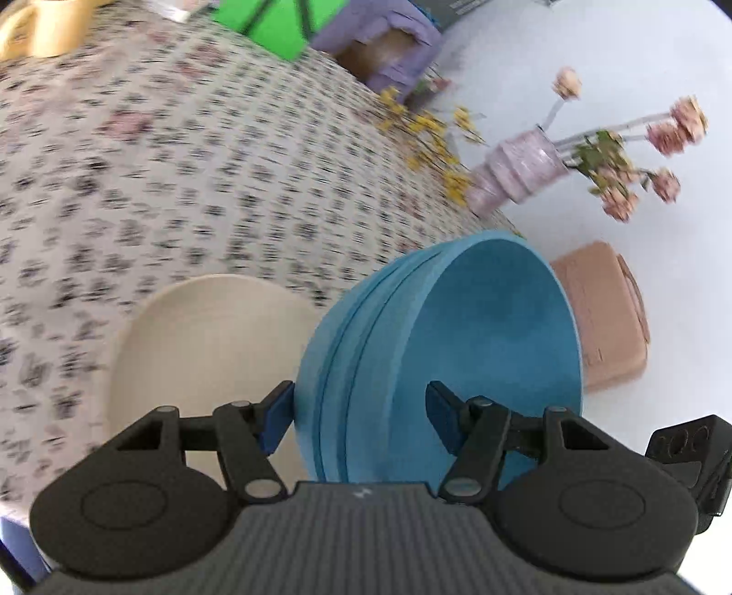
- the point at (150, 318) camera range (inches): 6.8
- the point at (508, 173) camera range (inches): 24.8
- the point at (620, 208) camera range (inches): 20.0
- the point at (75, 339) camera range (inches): 6.4
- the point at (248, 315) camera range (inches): 9.8
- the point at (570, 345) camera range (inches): 7.6
